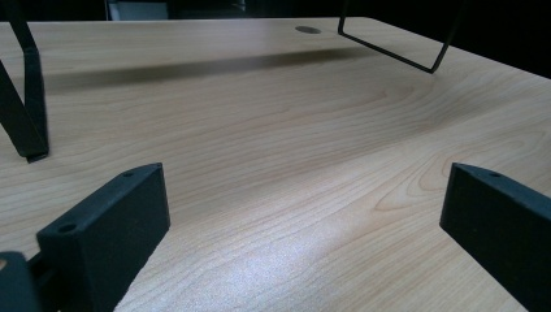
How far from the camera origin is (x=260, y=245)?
111 mm

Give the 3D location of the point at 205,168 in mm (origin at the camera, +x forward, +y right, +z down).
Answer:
(145, -36, 6)

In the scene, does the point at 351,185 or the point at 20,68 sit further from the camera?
the point at 20,68

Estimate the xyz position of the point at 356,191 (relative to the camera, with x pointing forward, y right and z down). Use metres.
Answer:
(0.144, 0.041, 0.018)

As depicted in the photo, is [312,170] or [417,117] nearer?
[312,170]

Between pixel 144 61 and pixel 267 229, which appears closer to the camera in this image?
pixel 267 229

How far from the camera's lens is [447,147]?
0.193 metres

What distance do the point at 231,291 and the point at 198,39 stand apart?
315mm

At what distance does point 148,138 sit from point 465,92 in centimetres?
30.5

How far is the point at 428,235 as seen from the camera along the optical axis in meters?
0.125

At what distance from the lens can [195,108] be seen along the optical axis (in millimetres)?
195

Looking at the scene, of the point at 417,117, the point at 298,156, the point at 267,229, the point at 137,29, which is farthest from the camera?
the point at 137,29

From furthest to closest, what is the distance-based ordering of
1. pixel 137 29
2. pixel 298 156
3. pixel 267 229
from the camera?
pixel 137 29
pixel 298 156
pixel 267 229

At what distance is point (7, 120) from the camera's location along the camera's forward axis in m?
0.124

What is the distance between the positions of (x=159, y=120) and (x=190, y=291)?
11.7 centimetres

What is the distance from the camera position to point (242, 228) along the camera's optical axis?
4.58 inches

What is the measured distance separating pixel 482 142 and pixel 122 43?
0.343 meters

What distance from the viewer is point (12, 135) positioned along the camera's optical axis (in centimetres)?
12.7

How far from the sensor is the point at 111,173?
133mm

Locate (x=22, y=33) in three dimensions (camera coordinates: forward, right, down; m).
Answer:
(0.229, -0.206, -0.100)

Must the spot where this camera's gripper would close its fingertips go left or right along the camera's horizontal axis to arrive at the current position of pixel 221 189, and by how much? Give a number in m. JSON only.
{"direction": "left", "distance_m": 0.035}

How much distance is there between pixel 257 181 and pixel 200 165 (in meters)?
0.031

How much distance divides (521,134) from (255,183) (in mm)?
226

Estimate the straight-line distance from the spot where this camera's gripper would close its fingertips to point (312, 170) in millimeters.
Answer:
41

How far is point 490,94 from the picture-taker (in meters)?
0.299

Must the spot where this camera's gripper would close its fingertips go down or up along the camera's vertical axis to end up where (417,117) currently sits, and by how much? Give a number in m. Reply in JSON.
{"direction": "up", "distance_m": 0.039}

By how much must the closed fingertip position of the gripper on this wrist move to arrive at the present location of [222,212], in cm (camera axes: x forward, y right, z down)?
(0.9, -3.2, 1.7)
